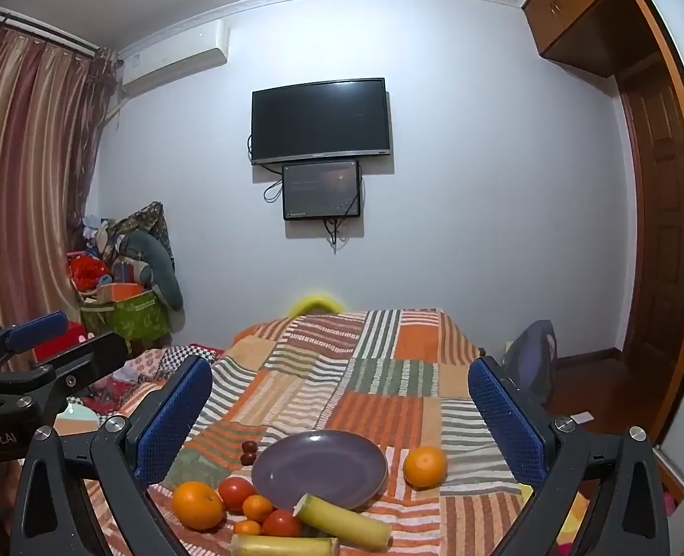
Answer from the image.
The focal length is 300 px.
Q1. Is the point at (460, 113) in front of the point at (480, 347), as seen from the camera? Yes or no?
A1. yes

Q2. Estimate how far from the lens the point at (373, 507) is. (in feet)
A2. 1.0 feet

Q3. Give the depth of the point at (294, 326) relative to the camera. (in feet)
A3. 2.8 feet

